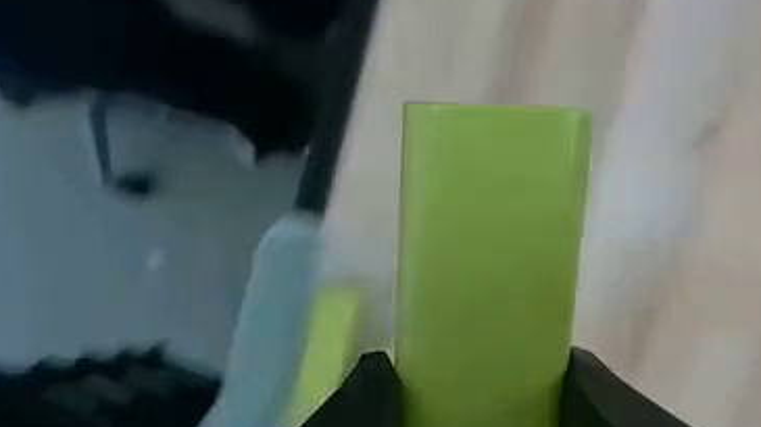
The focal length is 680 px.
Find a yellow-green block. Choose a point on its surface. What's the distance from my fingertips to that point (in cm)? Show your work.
Where the fingertips would meet: pixel (487, 389), depth ≈ 10.9 cm
Yellow-green block: pixel (493, 157), depth ≈ 8.4 cm
Forward = object depth - fingertip depth = 8.4 - 10.9 = -2.5 cm
Right of the fingertips ≈ -0.2 cm
Down from the fingertips ≈ -3.3 cm
Straight-line distance = √(forward² + right² + down²) = √((-2.5)² + (-0.2)² + (-3.3)²) = 4.1 cm
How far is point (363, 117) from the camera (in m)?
0.38
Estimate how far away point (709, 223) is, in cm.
32.6
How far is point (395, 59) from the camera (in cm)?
37.6
